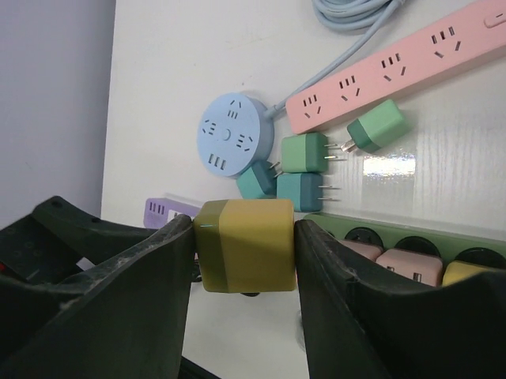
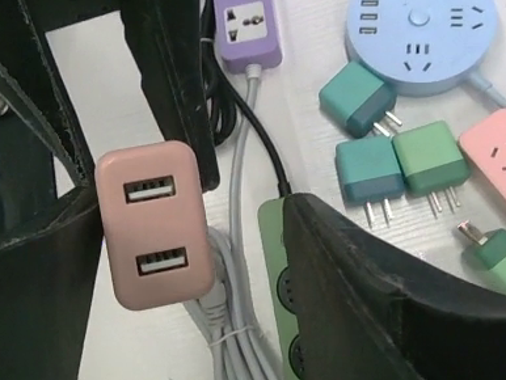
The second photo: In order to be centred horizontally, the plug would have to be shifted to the right.
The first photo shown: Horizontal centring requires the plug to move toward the left.
